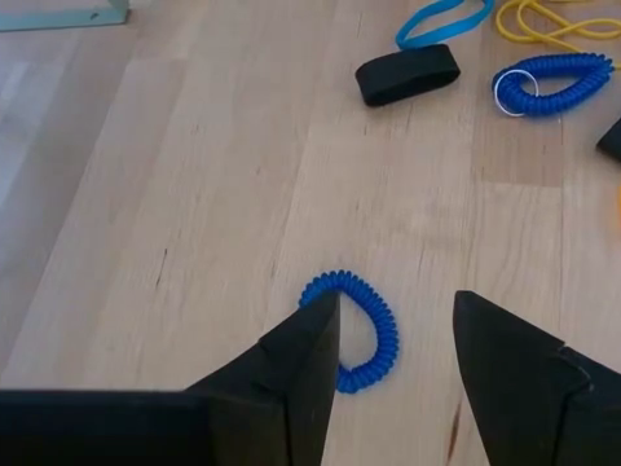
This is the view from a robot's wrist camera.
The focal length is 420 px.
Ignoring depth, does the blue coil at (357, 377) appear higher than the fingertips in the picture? no
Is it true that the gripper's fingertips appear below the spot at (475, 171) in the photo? yes
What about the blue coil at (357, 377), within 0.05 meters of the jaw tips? no
